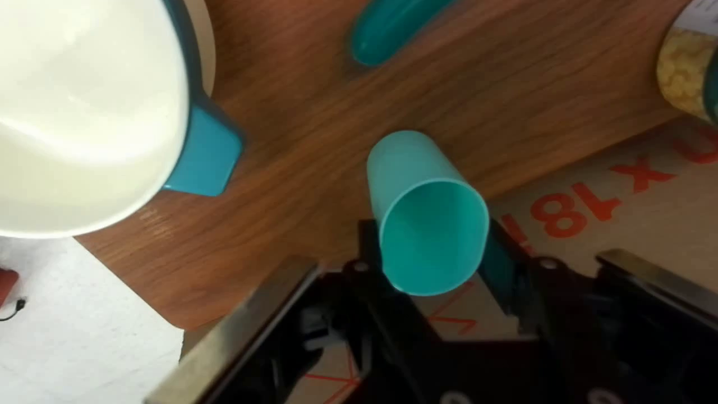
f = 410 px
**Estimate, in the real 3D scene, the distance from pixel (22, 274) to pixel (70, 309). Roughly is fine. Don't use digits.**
seventeen centimetres

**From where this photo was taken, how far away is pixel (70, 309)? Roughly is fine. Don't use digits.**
one hundred twenty-six centimetres

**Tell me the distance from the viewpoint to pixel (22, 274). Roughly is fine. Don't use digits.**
one hundred nineteen centimetres

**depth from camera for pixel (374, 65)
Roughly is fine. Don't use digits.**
seventeen centimetres

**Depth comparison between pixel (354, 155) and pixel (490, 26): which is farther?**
pixel (354, 155)

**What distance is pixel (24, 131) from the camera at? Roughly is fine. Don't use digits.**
eighteen centimetres

